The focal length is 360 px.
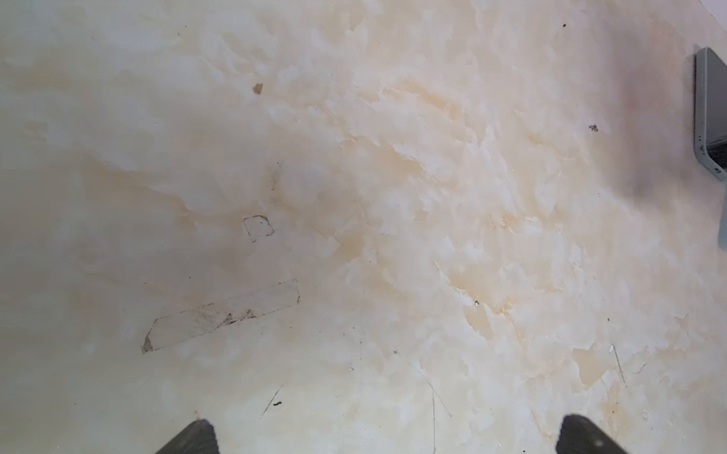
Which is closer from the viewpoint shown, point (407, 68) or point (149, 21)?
point (149, 21)

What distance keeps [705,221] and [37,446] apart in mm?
552

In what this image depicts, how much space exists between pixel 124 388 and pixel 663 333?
1.328 feet

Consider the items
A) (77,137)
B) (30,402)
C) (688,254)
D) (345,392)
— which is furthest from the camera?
(688,254)

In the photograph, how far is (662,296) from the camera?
319 mm

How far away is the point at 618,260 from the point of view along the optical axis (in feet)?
0.984

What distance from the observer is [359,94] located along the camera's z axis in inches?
8.76

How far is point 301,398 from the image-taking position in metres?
0.180

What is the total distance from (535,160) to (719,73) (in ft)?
1.190

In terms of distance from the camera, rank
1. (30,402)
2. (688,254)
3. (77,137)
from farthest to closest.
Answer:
(688,254) → (77,137) → (30,402)

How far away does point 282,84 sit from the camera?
0.204 m

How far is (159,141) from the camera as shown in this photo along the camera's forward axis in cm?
17.5

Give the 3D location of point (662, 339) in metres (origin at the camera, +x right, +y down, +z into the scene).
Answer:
(0.272, 0.095, 0.309)

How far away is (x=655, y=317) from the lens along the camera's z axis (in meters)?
0.309

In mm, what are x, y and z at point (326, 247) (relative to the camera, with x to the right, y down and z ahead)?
(-19, 10, 198)

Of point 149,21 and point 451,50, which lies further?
point 451,50

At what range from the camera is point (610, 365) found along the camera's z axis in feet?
0.902

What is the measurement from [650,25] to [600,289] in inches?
12.14

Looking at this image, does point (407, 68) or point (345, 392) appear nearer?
point (345, 392)

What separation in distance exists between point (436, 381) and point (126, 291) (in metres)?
0.163

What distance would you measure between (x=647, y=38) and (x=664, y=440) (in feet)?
1.248

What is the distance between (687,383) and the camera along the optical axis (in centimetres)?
31.4

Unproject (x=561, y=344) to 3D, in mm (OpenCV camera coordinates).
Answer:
(147, 81, 257)
